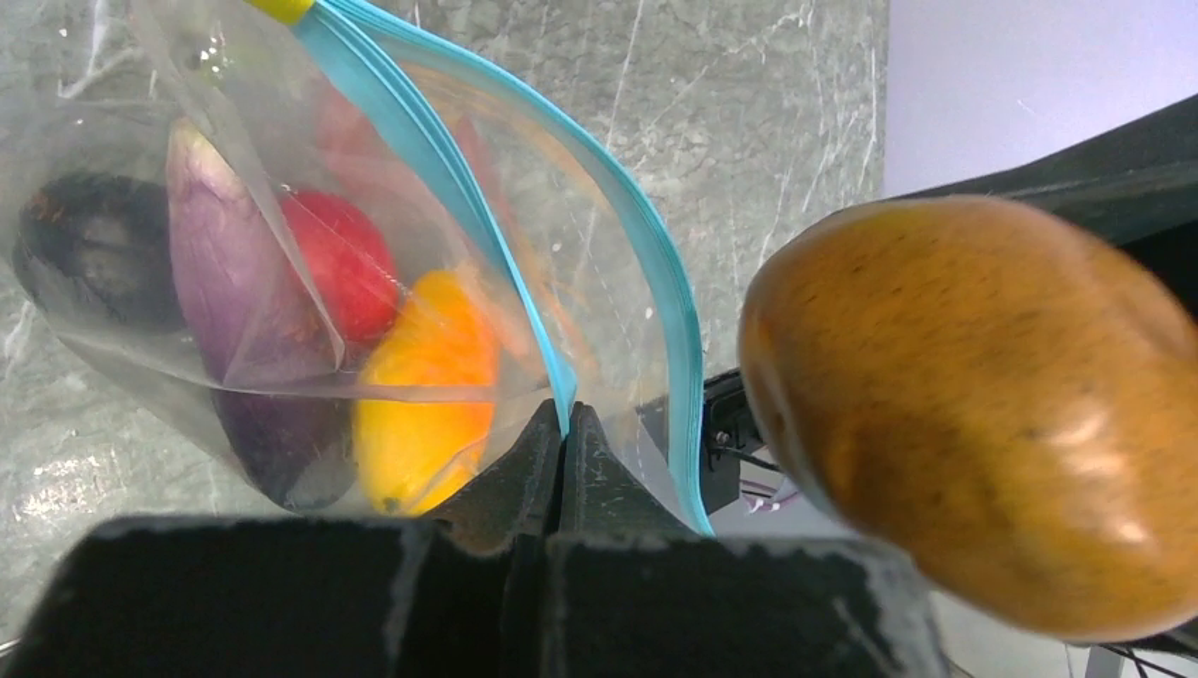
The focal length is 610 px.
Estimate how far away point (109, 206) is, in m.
0.252
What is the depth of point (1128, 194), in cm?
11.4
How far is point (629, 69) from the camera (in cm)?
44.1
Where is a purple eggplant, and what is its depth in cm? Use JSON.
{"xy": [263, 339], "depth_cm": 26.8}
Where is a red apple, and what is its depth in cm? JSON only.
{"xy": [338, 239], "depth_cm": 26.2}
